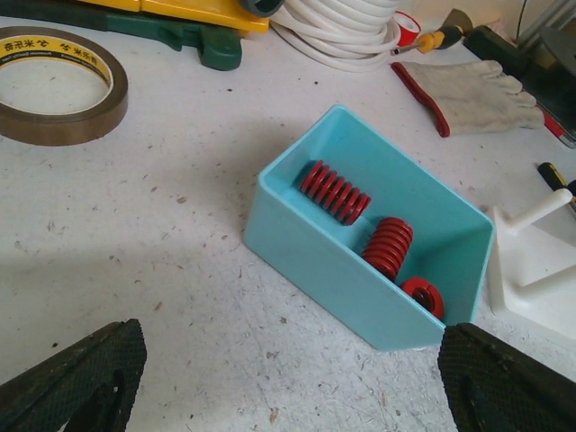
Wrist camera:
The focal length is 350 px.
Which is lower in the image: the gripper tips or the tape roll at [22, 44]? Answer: The gripper tips are lower in the image.
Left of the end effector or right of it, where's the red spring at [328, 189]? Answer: Right!
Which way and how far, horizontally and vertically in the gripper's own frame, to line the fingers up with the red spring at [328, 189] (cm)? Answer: The gripper should go 2.4 centimeters right and 2.5 centimeters down.
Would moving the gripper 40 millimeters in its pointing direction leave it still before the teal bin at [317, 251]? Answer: Yes.
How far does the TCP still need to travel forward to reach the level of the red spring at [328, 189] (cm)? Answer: Approximately 18.5 centimeters.
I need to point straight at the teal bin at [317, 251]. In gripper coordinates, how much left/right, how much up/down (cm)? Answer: Aligning the claw with the teal bin at [317, 251] in the tool frame takes 1.2 centimeters right and 3.1 centimeters down.
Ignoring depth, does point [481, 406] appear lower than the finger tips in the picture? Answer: Yes.
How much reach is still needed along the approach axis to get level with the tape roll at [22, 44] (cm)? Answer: Still 20.8 centimeters.
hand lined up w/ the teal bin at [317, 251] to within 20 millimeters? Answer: No.
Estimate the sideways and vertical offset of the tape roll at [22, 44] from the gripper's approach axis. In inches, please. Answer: The sideways and vertical offset from the gripper's axis to the tape roll at [22, 44] is 7.8 inches left and 3.1 inches up.
